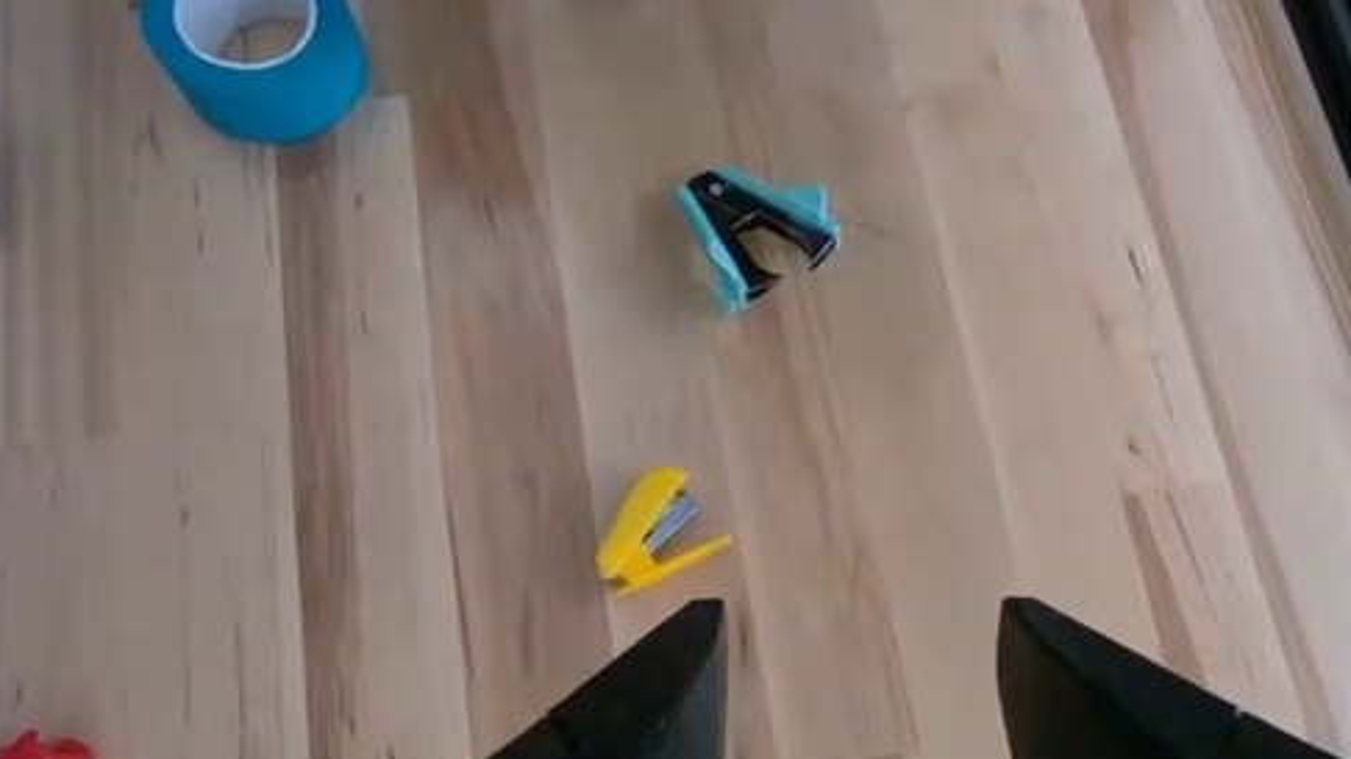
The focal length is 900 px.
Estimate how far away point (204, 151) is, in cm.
29.8
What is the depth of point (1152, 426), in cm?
32.4
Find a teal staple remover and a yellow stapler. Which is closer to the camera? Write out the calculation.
Teal staple remover: at (732, 204), depth ≈ 30.7 cm
Yellow stapler: at (657, 510), depth ≈ 27.2 cm
Depths: 27.2 < 30.7
Closer to the camera: yellow stapler
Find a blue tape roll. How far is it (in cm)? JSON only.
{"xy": [276, 101], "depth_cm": 28.8}
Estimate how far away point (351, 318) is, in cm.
29.1
